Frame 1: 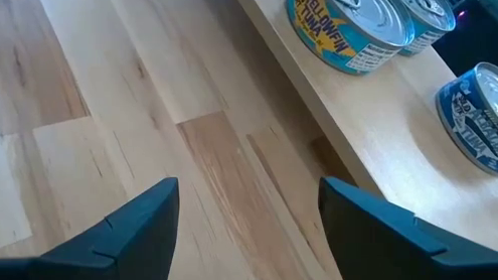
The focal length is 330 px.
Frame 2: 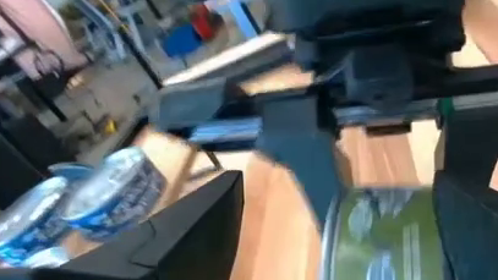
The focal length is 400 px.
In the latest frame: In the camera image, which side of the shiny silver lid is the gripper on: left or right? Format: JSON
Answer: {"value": "right"}
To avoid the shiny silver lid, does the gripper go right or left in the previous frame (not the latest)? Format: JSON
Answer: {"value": "left"}
